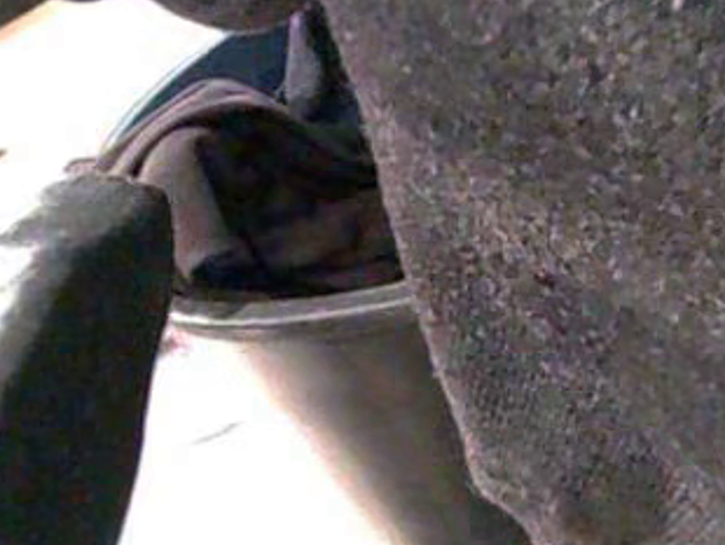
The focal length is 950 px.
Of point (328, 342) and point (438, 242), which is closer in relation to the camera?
point (438, 242)

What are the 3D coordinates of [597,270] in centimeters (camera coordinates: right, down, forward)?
(1.9, 0.0, 7.4)

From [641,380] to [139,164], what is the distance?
28.6 centimetres

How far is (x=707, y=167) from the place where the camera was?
0.209ft

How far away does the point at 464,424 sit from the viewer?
106mm

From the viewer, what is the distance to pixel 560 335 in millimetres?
83

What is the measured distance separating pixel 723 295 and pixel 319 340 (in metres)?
0.23

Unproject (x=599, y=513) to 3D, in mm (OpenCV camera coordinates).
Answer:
(26, 26, 103)

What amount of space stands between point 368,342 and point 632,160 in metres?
0.22

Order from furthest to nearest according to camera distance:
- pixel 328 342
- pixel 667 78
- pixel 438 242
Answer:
pixel 328 342
pixel 438 242
pixel 667 78

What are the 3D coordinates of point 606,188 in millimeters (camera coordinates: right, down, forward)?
(19, -7, 73)

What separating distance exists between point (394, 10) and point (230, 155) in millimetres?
271

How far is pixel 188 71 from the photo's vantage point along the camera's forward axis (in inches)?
18.09

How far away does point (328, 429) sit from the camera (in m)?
0.33

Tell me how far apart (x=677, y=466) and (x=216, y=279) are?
0.785ft

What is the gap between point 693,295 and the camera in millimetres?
65

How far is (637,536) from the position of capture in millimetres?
103

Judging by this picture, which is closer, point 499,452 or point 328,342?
point 499,452

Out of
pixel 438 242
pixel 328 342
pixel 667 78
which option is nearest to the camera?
pixel 667 78

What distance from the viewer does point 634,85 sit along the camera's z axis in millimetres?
63

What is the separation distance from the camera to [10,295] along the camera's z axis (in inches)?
2.68
